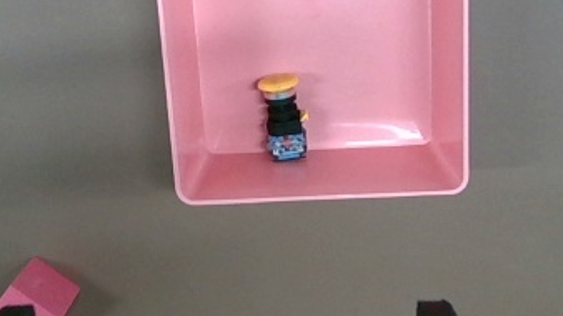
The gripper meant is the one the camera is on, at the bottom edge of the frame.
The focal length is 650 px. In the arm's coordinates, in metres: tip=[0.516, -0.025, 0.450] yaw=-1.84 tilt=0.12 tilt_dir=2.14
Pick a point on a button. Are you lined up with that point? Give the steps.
Button: at (282, 117)
Going straight down, the gripper lands at: (292, 43)
Offset right in the image ≈ -0.008 m
Offset up in the image ≈ -0.064 m
Image right, in the arm's axes = (cos(yaw), sin(yaw)) = (cos(-1.84), sin(-1.84)) = (-0.266, -0.964)
Image up, in the arm's axes = (-sin(yaw), cos(yaw)) = (0.964, -0.266)
Move = offset right · image right + offset up · image up = -0.008 · (-0.266, -0.964) + (-0.064) · (0.964, -0.266) = (-0.060, 0.025) m
New position = tip + move = (0.516, -0.025) + (-0.060, 0.025) = (0.456, 0.000) m
Distance to move = √((-0.060)² + 0.025²) = 0.065 m
Lined up (within 0.02 m)? 0.065 ≥ 0.02, so no
